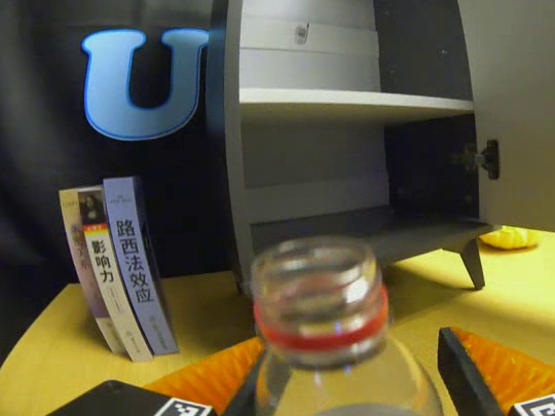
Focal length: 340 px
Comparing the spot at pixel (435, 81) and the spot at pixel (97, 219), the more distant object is the spot at pixel (435, 81).
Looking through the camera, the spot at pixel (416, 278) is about 22 inches away.
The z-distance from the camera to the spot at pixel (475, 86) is 15 inches.
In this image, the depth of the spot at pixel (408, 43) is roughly 21 inches.
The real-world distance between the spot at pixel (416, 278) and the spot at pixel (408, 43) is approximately 21 inches.
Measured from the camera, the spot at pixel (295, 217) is 25 inches away.
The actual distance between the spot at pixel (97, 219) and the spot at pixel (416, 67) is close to 23 inches.
